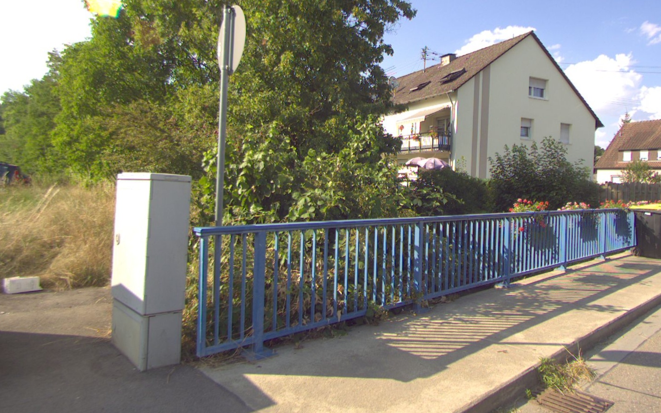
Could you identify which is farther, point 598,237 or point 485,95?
point 485,95

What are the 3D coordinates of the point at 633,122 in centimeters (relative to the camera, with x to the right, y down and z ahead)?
(3582, -956, 5284)

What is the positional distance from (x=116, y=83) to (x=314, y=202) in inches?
647

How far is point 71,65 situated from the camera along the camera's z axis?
18.5m

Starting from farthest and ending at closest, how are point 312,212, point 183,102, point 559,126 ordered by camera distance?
point 559,126 → point 183,102 → point 312,212

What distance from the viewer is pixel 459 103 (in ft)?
87.2

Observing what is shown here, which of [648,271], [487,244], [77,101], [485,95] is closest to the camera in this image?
[487,244]

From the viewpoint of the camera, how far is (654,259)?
29.8 feet

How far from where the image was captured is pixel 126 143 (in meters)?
9.55

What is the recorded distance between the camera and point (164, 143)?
375 inches

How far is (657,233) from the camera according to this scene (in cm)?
964

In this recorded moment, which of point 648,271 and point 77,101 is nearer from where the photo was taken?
point 648,271

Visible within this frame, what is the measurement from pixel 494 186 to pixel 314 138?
35.7 feet

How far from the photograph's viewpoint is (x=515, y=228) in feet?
21.3

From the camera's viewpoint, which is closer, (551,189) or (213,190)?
(213,190)

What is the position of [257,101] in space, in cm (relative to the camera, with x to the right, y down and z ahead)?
(-183, -258, 1170)

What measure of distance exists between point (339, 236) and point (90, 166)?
1638 centimetres

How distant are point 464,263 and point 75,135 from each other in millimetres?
15912

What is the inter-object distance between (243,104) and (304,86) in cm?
328

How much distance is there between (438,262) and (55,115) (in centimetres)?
1615

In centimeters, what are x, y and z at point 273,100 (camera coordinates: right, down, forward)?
(-152, -272, 1226)

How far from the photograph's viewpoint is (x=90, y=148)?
16831 mm

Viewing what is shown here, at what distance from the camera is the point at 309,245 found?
5704mm
